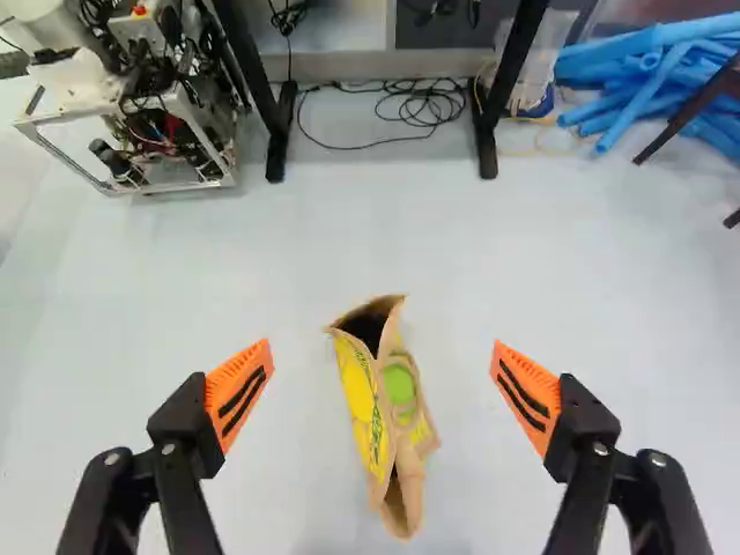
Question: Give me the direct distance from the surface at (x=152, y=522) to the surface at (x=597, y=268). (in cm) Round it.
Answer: 161 centimetres

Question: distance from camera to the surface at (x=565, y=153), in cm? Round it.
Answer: 118 centimetres

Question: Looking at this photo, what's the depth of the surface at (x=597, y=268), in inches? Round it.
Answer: 39 inches

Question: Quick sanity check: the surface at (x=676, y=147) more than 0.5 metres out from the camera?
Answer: yep

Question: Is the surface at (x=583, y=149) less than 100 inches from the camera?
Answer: yep

